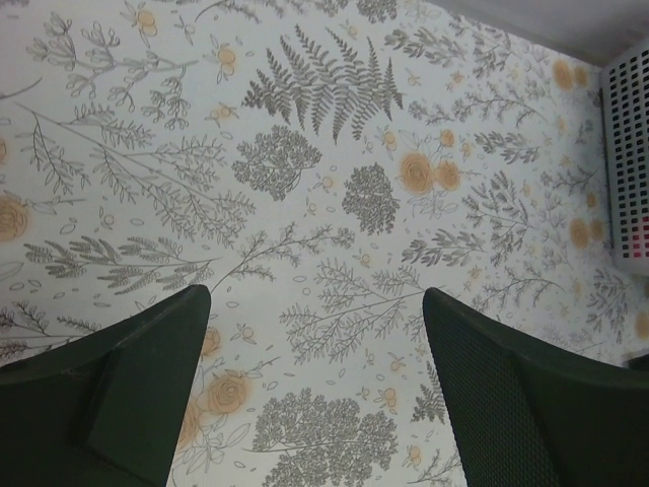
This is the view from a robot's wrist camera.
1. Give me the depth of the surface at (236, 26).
0.302 m
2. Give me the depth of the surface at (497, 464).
0.087 m
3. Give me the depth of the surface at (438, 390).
0.364 m
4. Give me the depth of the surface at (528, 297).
0.433 m
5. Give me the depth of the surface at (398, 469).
0.336 m
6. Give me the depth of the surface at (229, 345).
0.280 m
